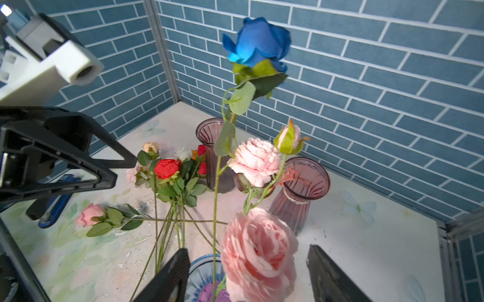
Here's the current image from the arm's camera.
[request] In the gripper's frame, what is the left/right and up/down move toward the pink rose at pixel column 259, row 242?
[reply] Right 13 millimetres, down 37 millimetres.
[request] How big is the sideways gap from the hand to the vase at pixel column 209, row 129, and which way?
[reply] Left 95 millimetres.
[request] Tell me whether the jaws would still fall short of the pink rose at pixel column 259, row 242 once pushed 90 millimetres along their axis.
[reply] No.
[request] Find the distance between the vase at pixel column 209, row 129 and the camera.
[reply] Approximately 465 millimetres.
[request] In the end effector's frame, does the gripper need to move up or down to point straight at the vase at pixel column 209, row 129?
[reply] Down.
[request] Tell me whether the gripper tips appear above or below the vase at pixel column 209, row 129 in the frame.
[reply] Below.
